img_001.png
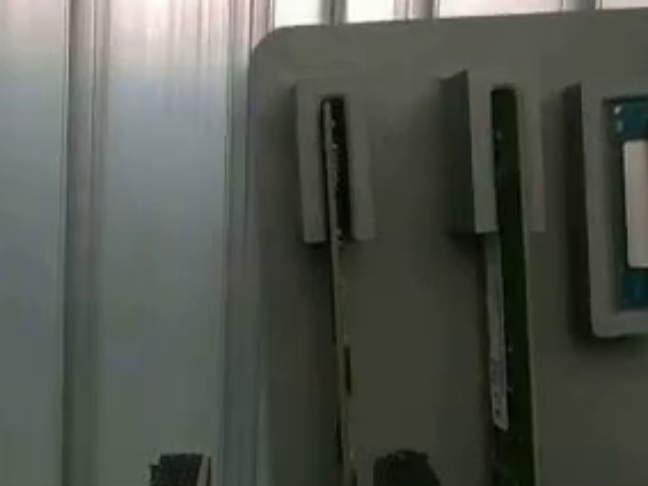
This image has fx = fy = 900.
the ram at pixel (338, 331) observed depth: 20.2 cm.
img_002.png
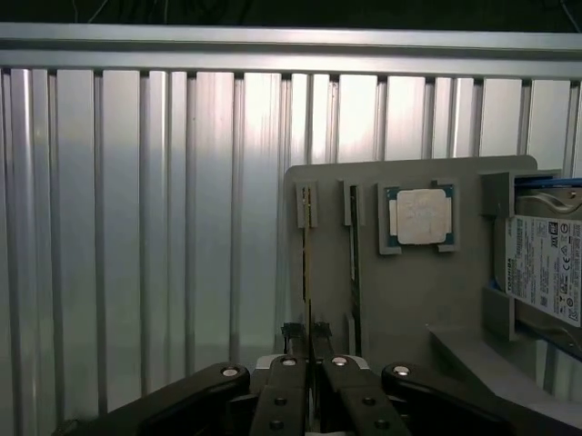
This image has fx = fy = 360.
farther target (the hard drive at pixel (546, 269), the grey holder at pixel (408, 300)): The grey holder.
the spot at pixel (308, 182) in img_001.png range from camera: 19.4 cm.
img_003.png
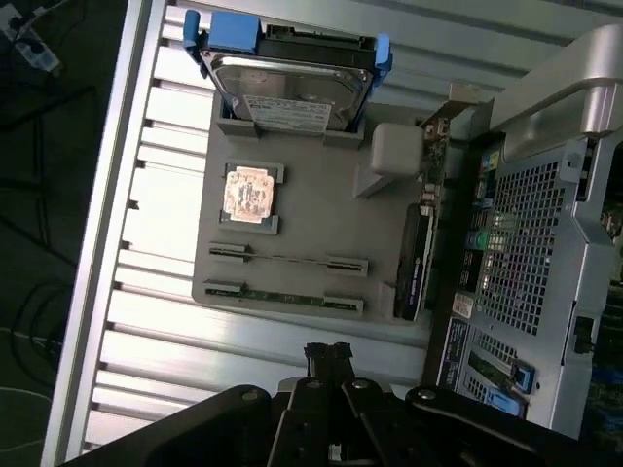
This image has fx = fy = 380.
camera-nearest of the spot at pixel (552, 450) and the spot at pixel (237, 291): The spot at pixel (552, 450).
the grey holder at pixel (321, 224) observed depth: 36.0 cm.
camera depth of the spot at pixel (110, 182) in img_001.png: 21.6 cm.
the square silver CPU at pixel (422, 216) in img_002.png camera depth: 28.1 cm.
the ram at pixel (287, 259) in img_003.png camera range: 33.6 cm.
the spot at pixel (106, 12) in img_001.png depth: 21.5 cm.
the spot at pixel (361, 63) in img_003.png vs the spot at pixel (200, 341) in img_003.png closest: The spot at pixel (361, 63) in img_003.png.
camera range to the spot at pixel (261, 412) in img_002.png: 7.9 cm.
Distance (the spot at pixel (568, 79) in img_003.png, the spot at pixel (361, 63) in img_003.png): 12.3 cm.
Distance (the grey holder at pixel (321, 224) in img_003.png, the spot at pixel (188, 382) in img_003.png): 20.1 cm.
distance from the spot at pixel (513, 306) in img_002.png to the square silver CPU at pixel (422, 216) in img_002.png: 9.2 cm.
